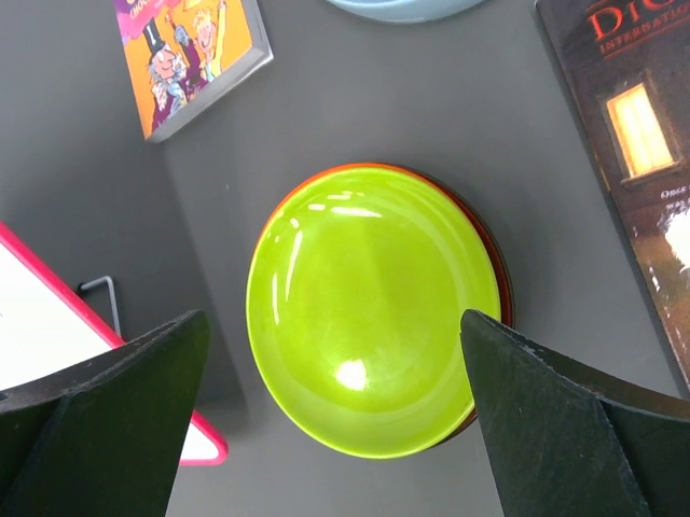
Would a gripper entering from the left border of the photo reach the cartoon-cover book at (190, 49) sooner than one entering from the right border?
Yes
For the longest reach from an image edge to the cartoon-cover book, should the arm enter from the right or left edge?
Right
